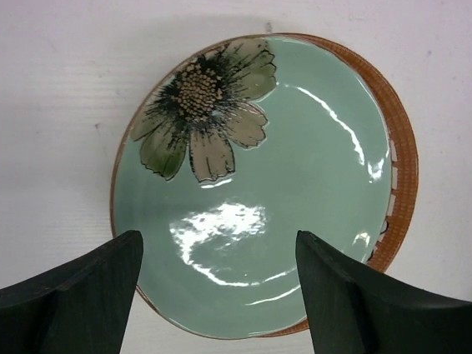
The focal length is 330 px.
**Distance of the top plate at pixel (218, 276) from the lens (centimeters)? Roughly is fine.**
22 centimeters.

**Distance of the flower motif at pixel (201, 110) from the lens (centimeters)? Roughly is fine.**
19 centimeters.

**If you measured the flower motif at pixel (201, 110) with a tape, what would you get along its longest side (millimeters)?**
97 millimeters.

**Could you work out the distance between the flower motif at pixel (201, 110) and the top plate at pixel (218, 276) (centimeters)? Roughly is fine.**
11 centimeters.

